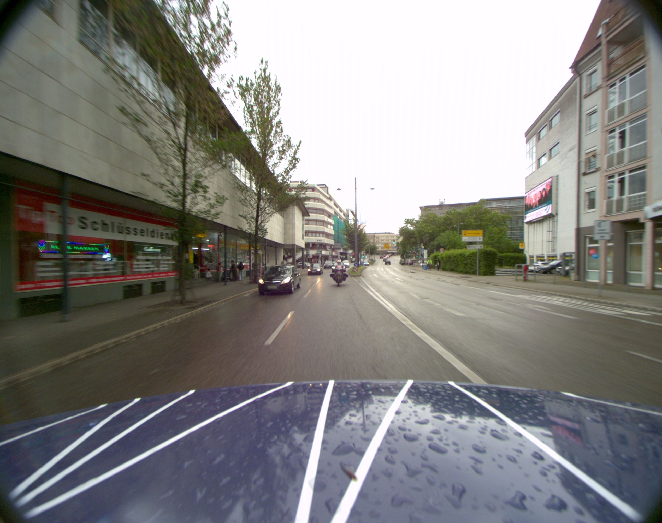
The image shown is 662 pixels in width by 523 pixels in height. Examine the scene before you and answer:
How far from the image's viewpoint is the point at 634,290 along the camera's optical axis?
13.5m

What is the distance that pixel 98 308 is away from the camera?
8027 mm

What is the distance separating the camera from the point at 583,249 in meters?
16.9

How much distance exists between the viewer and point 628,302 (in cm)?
1023

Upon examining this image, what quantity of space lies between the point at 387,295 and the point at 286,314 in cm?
582

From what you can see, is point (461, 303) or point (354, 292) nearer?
point (461, 303)

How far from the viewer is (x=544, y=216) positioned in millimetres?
35987

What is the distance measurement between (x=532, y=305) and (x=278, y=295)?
11.0m

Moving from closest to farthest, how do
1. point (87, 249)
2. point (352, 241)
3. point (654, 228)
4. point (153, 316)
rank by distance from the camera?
point (153, 316), point (87, 249), point (654, 228), point (352, 241)

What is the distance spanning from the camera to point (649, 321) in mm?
7171

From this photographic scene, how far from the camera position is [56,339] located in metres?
5.04

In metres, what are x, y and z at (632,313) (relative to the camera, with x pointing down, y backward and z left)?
(1.83, -8.60, -11.10)

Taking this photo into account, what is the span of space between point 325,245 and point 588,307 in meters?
69.8

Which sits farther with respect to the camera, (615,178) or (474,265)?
(474,265)

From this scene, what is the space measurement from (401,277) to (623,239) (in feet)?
52.3

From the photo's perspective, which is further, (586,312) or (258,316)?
(586,312)

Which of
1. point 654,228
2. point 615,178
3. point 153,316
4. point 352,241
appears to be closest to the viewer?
point 153,316

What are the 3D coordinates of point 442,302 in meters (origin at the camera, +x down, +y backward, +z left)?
(1.65, -9.92, -4.71)

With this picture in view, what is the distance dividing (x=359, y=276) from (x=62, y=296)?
20.2 meters

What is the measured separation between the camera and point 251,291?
12.9 m

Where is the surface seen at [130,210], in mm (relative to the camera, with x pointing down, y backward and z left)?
(-2188, -9560, 8294)

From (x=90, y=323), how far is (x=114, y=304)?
3.11 metres

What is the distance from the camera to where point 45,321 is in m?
6.43
